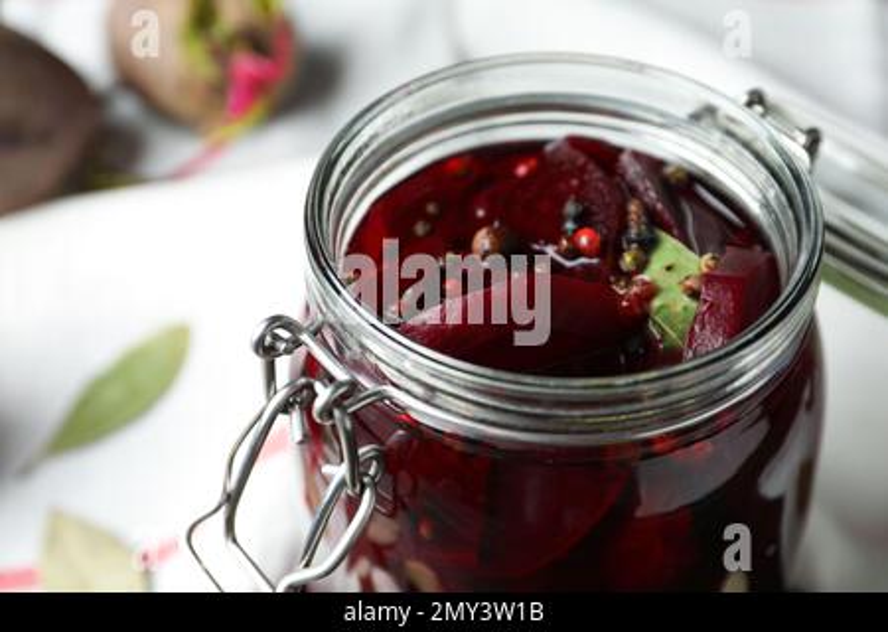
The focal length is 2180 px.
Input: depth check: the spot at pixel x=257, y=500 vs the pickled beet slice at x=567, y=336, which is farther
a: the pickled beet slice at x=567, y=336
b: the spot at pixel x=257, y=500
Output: b
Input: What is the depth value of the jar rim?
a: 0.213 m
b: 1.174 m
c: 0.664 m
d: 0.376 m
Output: d
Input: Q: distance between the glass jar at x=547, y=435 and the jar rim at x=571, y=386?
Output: 0.015 m
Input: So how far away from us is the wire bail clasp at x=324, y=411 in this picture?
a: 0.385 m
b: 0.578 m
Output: a
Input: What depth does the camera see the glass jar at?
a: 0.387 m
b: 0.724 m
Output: a
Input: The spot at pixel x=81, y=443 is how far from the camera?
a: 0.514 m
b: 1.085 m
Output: a
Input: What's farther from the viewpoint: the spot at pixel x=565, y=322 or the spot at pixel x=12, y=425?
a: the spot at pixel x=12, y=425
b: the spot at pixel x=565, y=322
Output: a
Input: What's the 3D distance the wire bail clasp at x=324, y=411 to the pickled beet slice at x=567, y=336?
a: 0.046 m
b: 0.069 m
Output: a
